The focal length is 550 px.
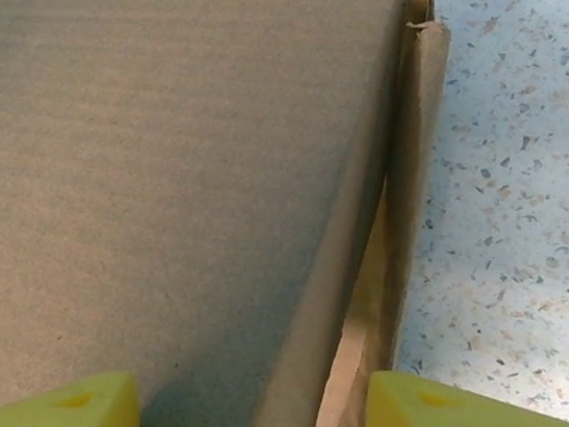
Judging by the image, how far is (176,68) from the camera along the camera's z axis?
0.148m

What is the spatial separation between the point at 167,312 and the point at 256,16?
8.7 centimetres

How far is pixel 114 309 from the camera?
113 mm

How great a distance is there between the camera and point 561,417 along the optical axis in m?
0.171

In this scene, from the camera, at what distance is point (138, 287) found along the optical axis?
0.378ft

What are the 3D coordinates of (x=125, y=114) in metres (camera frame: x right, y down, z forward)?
(-0.042, -0.026, 0.143)

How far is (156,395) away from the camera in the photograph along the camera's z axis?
10.2 centimetres

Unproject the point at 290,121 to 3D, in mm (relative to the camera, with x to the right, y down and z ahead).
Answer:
(1, -22, 130)

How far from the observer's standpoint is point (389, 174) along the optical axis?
14.8 cm

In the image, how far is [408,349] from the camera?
187mm

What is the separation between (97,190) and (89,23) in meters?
0.067

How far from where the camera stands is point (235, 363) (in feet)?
0.336

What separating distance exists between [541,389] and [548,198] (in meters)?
0.059

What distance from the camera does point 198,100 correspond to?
140mm

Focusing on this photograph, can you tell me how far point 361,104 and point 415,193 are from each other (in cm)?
3.0

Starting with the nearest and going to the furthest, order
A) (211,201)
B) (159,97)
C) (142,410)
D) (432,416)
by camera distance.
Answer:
(432,416)
(142,410)
(211,201)
(159,97)

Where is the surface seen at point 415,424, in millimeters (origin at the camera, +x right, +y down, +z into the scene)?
(17, 27, 73)

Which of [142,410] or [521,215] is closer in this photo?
[142,410]

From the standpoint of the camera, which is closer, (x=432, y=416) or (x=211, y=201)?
(x=432, y=416)

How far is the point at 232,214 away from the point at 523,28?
0.426 feet

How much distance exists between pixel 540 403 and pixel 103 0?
0.185m

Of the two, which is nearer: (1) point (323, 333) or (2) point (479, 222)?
(1) point (323, 333)

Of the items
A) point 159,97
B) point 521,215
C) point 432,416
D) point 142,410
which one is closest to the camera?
point 432,416
